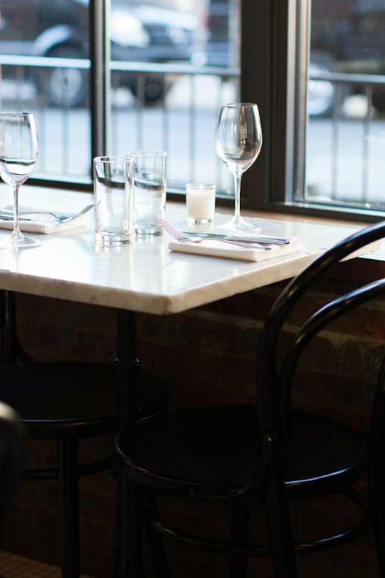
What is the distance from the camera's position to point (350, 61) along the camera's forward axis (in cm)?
647

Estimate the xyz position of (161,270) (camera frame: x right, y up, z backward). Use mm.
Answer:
(-49, 29, -1898)

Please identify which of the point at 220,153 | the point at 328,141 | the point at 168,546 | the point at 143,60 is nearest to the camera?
the point at 220,153

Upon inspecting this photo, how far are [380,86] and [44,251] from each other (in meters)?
4.32

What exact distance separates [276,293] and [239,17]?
2.22 feet

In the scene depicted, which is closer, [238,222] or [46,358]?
[238,222]

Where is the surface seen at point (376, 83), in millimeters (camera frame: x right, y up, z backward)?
(778, 869, -5164)

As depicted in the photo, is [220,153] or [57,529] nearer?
[220,153]

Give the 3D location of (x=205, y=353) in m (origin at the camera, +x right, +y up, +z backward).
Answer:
(0.03, -0.13, -2.50)

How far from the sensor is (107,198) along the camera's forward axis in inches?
82.3

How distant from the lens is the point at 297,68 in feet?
8.82

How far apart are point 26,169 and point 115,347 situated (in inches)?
23.9

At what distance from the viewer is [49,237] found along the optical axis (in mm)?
2176

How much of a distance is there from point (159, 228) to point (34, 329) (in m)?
0.70

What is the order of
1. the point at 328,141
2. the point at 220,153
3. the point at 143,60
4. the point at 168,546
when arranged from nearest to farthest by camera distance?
the point at 220,153, the point at 168,546, the point at 328,141, the point at 143,60

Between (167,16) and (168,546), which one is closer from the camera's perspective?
(168,546)

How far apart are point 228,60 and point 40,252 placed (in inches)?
282

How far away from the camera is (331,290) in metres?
2.31

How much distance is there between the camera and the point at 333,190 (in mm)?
6313

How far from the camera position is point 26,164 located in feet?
6.92

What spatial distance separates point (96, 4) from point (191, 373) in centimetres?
94

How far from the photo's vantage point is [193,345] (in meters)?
2.51

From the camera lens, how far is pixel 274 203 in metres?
2.72
